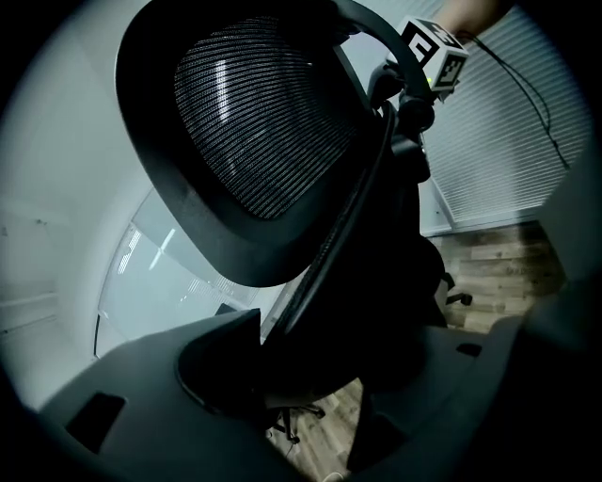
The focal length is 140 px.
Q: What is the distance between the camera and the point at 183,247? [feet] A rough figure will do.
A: Around 4 feet.
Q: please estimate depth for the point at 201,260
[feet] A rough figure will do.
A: Around 4 feet.
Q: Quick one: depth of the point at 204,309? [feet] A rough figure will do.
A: Around 4 feet.
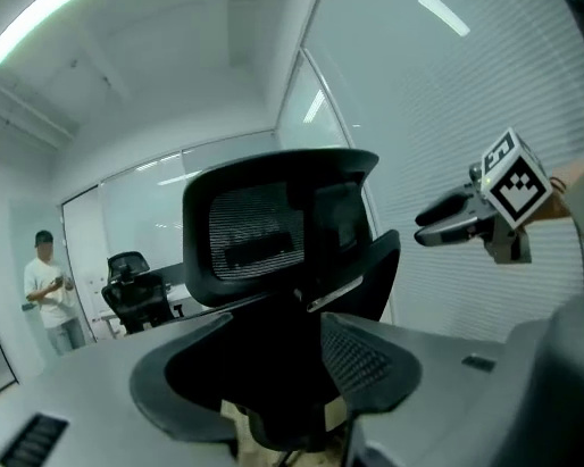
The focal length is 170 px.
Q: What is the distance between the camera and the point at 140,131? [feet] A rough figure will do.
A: Around 6 feet.
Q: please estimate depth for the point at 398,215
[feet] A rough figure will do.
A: Around 3 feet.
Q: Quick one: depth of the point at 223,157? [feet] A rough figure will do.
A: Around 7 feet.
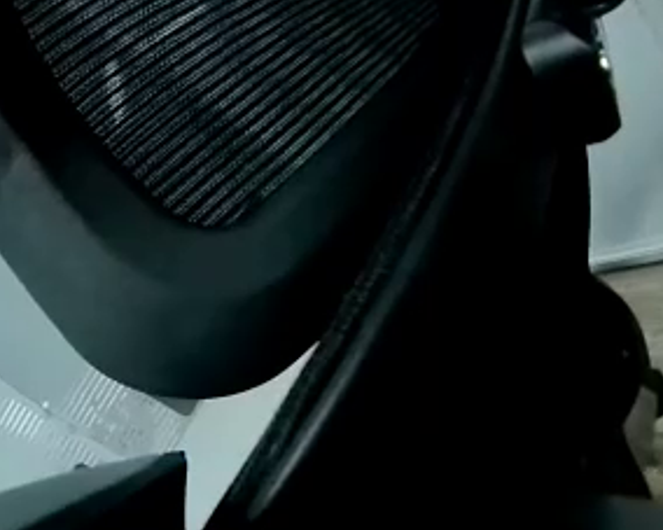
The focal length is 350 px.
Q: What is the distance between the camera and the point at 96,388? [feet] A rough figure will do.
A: Around 3 feet.
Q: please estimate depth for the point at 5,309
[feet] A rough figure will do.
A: Around 3 feet.
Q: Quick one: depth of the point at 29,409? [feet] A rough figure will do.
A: Around 3 feet.
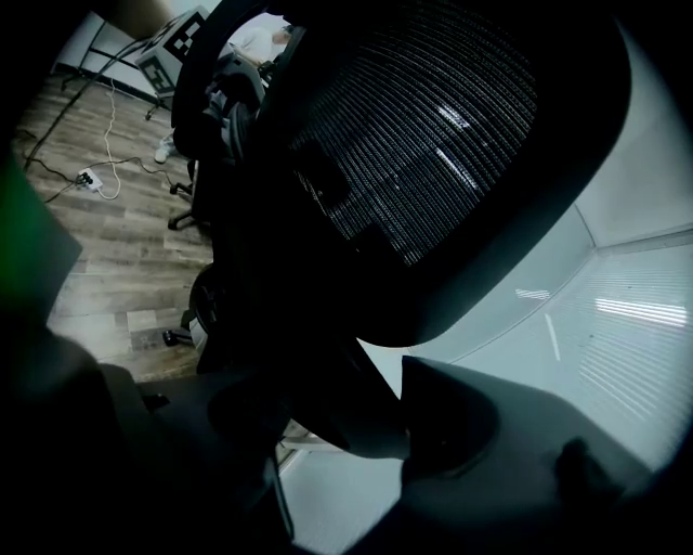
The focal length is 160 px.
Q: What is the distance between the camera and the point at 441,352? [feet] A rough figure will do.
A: Around 3 feet.
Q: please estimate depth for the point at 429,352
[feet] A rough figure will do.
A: Around 3 feet.
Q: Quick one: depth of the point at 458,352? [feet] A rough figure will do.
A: Around 3 feet.
